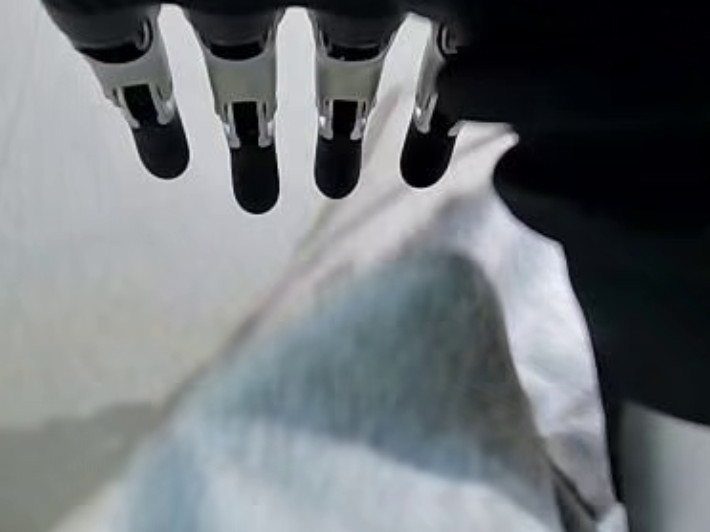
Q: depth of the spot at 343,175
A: 18.2 cm
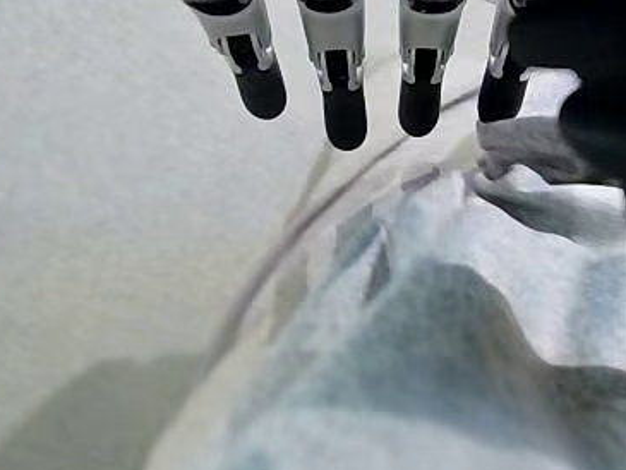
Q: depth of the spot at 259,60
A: 14.7 cm
